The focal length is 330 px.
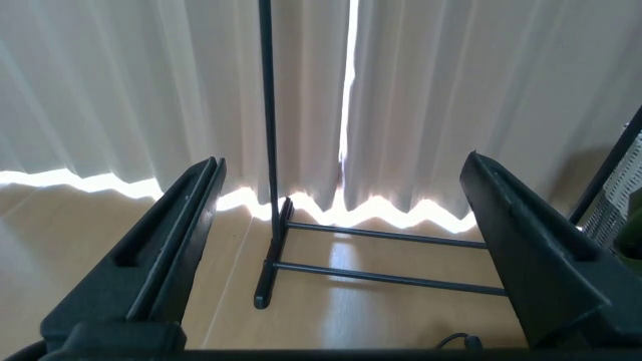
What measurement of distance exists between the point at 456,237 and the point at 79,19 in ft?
4.135

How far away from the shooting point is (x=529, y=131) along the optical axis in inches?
35.32

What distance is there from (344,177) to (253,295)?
44.8 centimetres

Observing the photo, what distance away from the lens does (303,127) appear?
1.018 meters

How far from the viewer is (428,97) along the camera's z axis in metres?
0.874

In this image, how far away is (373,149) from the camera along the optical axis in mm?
1008

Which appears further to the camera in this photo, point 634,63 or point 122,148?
point 122,148

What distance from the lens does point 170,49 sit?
0.900 metres

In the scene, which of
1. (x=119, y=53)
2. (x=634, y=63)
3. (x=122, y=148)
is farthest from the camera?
(x=122, y=148)

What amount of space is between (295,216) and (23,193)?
1.012 m

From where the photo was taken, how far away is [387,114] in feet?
3.080

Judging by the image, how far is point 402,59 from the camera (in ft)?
2.771

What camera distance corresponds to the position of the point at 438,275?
96.4cm

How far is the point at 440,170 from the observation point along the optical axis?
1.027 meters

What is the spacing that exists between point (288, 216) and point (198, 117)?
426 mm

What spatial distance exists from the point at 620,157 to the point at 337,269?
27.84 inches

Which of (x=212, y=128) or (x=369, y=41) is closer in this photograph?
(x=369, y=41)

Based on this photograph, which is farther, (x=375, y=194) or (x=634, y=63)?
(x=375, y=194)

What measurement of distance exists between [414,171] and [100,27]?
96.8cm

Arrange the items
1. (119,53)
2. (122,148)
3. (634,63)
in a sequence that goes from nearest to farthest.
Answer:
(634,63), (119,53), (122,148)

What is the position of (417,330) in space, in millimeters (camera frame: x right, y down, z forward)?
(261, 387, 841)

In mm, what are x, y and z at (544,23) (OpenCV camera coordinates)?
(521, -359, 743)

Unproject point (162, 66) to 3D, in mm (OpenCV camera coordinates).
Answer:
(-439, -324, 931)
